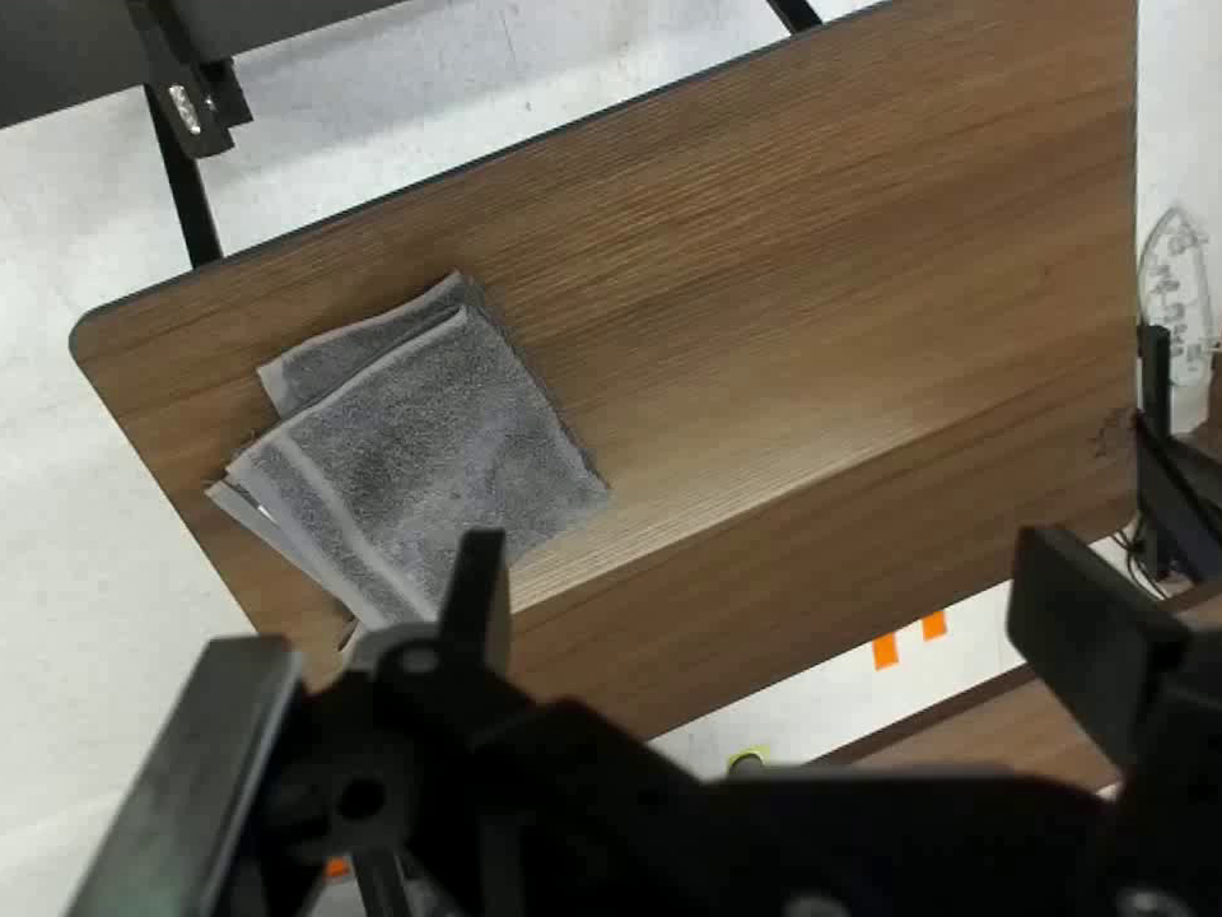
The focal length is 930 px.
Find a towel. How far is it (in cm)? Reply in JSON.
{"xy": [423, 450], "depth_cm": 54.4}
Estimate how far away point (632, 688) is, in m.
0.687
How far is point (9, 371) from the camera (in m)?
1.095
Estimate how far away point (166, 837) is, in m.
0.084
